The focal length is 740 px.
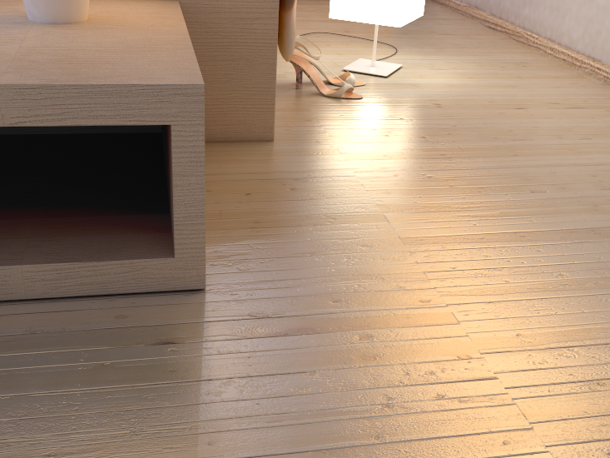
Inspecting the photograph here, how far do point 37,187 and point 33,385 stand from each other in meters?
0.47

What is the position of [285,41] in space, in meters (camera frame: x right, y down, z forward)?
(-0.05, -0.43, 1.67)

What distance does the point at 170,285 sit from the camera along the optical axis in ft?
3.48

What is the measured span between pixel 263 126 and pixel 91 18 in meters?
0.49

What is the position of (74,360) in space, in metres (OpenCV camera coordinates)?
(-0.28, 0.16, 0.91)

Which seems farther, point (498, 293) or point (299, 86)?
point (299, 86)

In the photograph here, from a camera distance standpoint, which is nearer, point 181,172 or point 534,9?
point 181,172

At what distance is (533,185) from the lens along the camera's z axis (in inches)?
59.9

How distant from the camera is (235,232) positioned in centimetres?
125

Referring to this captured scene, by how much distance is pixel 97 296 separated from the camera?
3.43 feet

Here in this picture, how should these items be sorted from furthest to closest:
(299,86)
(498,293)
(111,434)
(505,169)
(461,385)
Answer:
(299,86)
(505,169)
(498,293)
(461,385)
(111,434)

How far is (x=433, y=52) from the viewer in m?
2.63

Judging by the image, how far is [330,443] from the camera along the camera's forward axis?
80 centimetres

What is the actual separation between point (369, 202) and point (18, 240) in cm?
63

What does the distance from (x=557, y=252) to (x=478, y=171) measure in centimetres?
37

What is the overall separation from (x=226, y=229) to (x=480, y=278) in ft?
1.41

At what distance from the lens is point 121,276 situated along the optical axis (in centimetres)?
104

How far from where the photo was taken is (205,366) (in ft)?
3.00

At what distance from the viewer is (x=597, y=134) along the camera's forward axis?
1860 millimetres

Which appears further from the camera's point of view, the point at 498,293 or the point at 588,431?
the point at 498,293

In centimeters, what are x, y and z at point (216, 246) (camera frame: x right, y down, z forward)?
(-14, 3, 120)

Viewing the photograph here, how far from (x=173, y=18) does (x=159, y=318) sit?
1.95 feet

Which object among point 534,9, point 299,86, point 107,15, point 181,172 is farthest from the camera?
point 534,9
